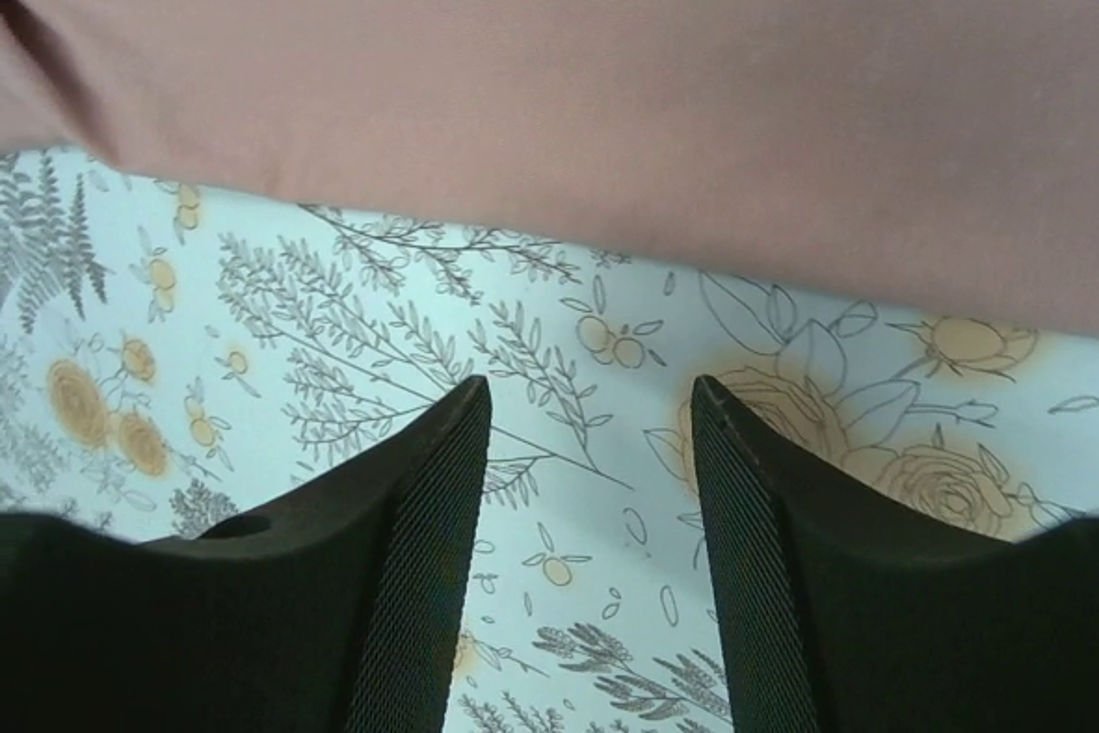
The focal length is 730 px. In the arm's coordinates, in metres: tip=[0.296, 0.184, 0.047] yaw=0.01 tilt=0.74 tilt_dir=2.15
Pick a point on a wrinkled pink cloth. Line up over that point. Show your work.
Wrinkled pink cloth: at (874, 69)
Spot straight below the gripper: (652, 341)
Offset right in the picture ≈ 0.046 m
Offset up in the picture ≈ 0.064 m
Picture right, in the arm's axes = (cos(yaw), sin(yaw)) = (cos(0.01), sin(0.01)) = (1.000, 0.010)
Picture up, in the arm's axes = (-sin(yaw), cos(yaw)) = (-0.010, 1.000)
Move = offset right × picture right + offset up × picture up = 0.046 × (1.000, 0.010) + 0.064 × (-0.010, 1.000) = (0.045, 0.064) m
Goal = tip + move = (0.296, 0.184) + (0.045, 0.064) = (0.341, 0.248) m
Distance to move = √(0.045² + 0.064²) = 0.078 m
Lined up already (within 0.02 m)? 0.078 ≥ 0.02, so no
